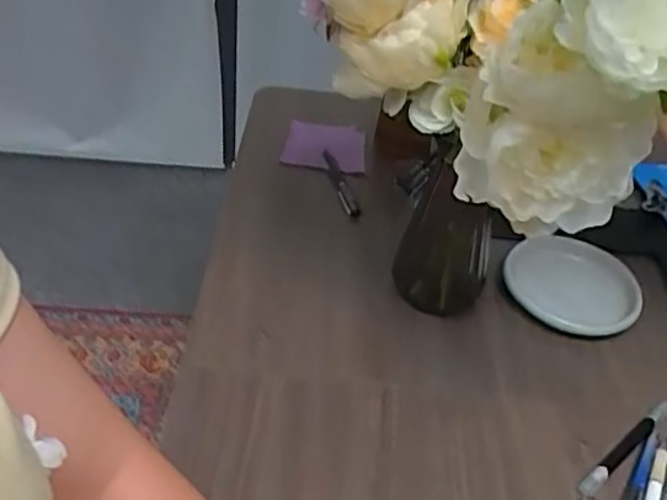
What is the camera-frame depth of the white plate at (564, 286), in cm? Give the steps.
Edge pixels: (506, 255), (637, 320)
Real size across the line of sight ≈ 16.9 cm
Apparent size = sqrt((637 - 506)^2 + (320 - 255)^2) = 146 px
Focal length ≈ 690 px
Distance from the camera = focal length * real size / apparent size = 690 * 16.9 / 146 = 79.9 cm
